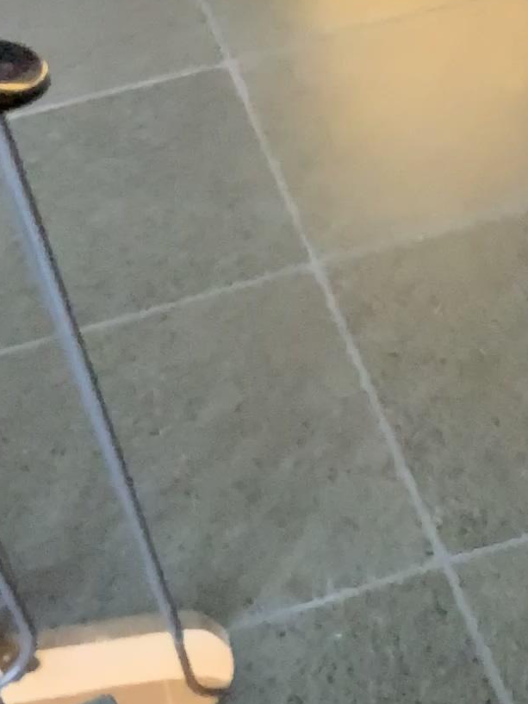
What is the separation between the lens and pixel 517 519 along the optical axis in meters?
1.95

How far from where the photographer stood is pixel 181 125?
277 cm

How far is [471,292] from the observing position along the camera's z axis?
90.9 inches

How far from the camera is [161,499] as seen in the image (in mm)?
2113

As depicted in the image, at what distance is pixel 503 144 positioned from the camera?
101 inches

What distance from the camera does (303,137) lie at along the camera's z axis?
268 centimetres

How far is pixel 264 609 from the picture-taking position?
1.92 m

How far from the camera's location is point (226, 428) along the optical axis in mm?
2174

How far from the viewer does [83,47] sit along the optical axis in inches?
119
